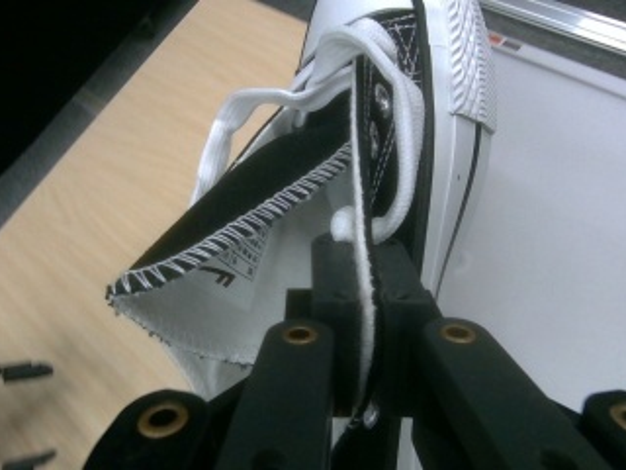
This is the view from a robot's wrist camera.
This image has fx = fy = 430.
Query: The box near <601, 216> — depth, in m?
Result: It's roughly 0.35 metres from the lens.
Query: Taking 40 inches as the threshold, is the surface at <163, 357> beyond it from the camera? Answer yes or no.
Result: No
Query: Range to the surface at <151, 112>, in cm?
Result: 50 centimetres or so.
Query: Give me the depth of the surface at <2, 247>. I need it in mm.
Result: The surface at <2, 247> sits about 494 millimetres away.
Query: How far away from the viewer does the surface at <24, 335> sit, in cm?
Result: It's about 45 centimetres away.
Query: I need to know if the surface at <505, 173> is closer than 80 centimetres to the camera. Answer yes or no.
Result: Yes
